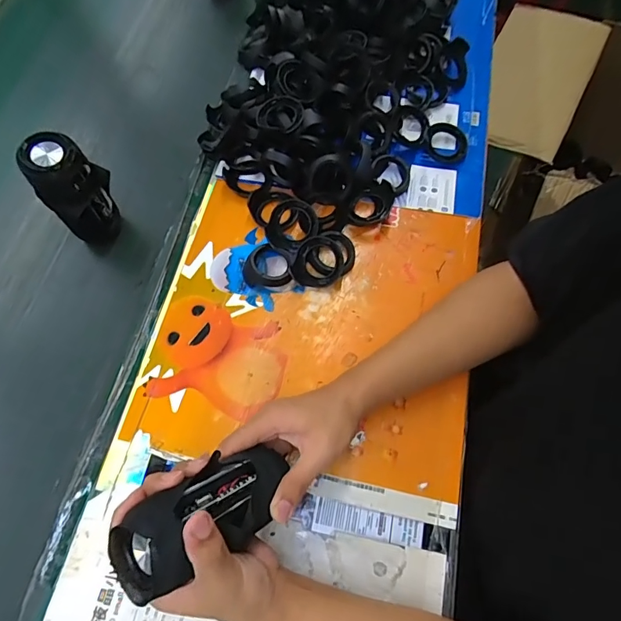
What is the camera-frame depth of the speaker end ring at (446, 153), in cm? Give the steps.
Edges: (447, 122), (447, 164)
True size across the view: about 5.8 cm
Apparent size = 164 - 122 = 42 px
Focal length: about 430 px
Depth = focal length * true size / apparent size = 430 * 5.8 / 42 = 59.4 cm
